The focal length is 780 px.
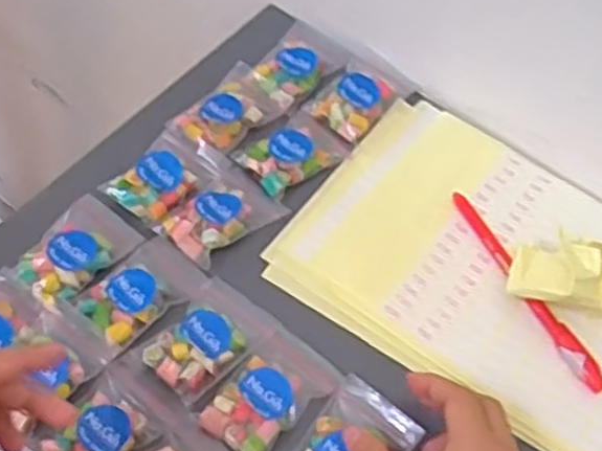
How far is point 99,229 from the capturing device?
0.476m

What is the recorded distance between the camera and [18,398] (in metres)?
0.301

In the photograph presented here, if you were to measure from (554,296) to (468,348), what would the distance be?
56 mm

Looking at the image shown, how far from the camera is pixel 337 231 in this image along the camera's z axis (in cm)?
50.5

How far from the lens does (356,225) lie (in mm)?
510

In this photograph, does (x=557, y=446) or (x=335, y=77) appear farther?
(x=335, y=77)

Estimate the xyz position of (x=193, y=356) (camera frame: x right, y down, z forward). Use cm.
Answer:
(-6.0, 7.3, 42.8)

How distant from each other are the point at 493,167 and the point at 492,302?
0.105 metres

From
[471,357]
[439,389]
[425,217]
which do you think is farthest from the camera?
[425,217]

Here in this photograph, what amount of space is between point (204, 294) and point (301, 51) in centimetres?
20.9

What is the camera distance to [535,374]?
464 mm

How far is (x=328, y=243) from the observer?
50.0 centimetres

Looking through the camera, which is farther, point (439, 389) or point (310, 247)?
point (310, 247)

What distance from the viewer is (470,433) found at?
14.44 inches

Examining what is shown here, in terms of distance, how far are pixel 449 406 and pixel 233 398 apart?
11.3 centimetres

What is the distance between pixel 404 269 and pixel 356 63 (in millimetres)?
163

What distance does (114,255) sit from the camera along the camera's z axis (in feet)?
1.534

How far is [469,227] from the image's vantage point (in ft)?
1.698

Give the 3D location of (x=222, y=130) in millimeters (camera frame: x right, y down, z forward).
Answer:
(-54, -64, 531)

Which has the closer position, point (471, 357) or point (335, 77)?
point (471, 357)

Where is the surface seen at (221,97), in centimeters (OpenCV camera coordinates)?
(-5.5, -8.6, 53.7)

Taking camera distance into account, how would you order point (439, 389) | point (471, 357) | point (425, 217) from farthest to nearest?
point (425, 217)
point (471, 357)
point (439, 389)

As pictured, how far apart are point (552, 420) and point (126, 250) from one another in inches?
10.41
